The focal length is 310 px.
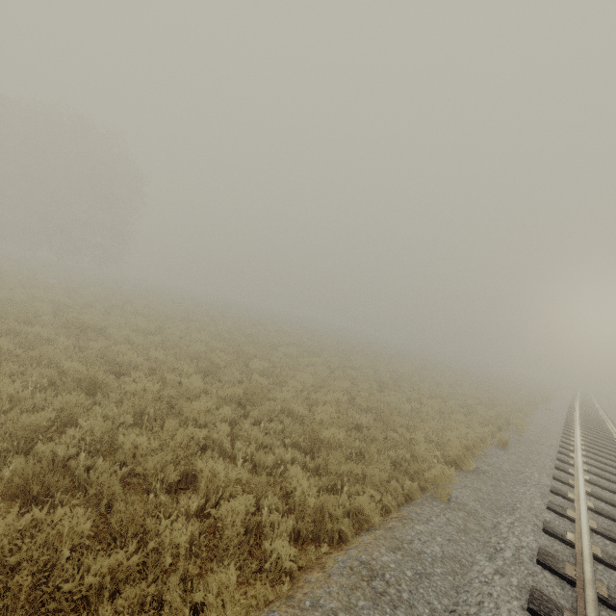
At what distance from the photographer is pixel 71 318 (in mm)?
11484

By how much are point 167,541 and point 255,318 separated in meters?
28.4

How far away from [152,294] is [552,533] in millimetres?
31551

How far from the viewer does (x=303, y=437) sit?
729cm

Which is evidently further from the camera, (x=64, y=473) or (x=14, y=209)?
(x=14, y=209)

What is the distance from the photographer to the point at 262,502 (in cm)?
446

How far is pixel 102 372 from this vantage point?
665 cm

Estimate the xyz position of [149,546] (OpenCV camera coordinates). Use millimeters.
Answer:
(-1585, 2385, 3084)

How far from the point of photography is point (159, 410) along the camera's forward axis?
6.23 m

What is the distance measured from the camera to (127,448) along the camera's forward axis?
4566 mm

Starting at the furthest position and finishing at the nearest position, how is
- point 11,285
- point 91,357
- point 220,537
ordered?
point 11,285 > point 91,357 > point 220,537

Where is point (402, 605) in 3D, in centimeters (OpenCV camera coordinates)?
(93, 294, 304)

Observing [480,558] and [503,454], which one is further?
[503,454]

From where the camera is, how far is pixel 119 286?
29.3 metres

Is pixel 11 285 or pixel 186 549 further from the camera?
pixel 11 285

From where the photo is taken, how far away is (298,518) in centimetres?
445

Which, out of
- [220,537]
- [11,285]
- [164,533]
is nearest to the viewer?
[164,533]

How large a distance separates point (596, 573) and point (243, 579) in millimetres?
4627

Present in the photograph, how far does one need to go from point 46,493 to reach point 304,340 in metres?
20.6

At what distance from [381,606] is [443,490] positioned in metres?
2.81
